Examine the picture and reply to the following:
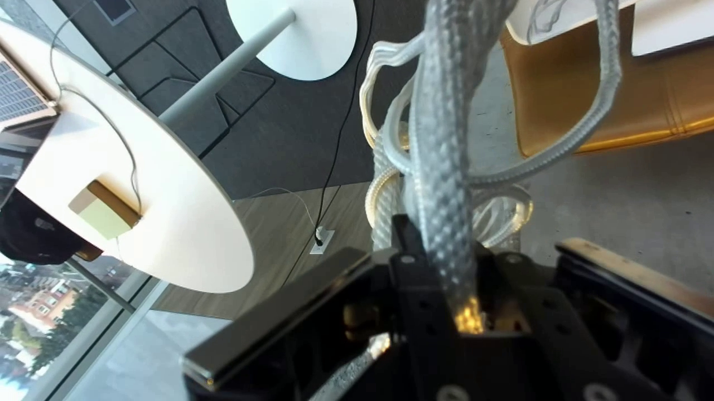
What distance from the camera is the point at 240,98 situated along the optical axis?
2.118 metres

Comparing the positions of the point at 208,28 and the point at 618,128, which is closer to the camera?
the point at 618,128

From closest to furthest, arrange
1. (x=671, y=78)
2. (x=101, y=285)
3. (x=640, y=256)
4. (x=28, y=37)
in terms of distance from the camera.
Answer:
(x=671, y=78) → (x=640, y=256) → (x=28, y=37) → (x=101, y=285)

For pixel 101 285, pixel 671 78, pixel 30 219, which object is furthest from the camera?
pixel 101 285

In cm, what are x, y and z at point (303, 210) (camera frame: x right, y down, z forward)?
(-29.5, 5.2, 228.8)

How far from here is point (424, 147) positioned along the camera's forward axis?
14.1 cm

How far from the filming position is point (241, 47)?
57.98 inches

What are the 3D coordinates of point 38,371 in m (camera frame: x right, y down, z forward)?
(-2.047, 1.104, 2.641)

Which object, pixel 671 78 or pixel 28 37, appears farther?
pixel 28 37

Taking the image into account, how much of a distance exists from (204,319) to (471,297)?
7.383 ft

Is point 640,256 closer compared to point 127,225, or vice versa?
point 640,256

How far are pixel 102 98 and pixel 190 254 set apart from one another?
0.492 meters

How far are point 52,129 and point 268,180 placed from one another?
1.602 metres

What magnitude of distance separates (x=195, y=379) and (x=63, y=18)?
9.399ft

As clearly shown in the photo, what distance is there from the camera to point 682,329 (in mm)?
96

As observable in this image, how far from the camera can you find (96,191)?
40.90 inches

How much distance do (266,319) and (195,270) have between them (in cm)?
119.2

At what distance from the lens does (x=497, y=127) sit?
2.823 feet

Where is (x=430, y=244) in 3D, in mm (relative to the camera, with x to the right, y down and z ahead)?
(25, 15, 138)

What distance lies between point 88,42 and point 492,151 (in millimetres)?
2445

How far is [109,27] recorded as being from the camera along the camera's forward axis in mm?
2171

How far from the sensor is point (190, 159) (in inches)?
30.84

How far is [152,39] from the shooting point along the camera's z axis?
2.064m
